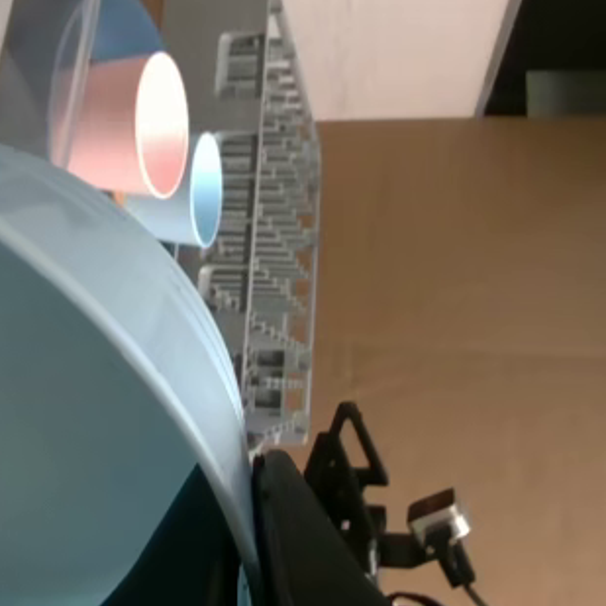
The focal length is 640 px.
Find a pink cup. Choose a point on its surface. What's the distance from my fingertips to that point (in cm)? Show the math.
Where the fingertips would meet: pixel (231, 482), depth ~ 9.5 cm
Pink cup: pixel (130, 136), depth ~ 31.0 cm
Ahead = object depth - fingertip depth = 31.0 - 9.5 = 21.5 cm
Right of the fingertips ~ -5.1 cm
Down from the fingertips ~ -9.2 cm
Straight-line distance = sqrt(ahead**2 + right**2 + down**2) = sqrt(21.5**2 + (-5.1)**2 + (-9.2)**2) = 23.9 cm
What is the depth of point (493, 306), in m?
1.085
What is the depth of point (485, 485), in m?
1.032
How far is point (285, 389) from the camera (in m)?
0.917
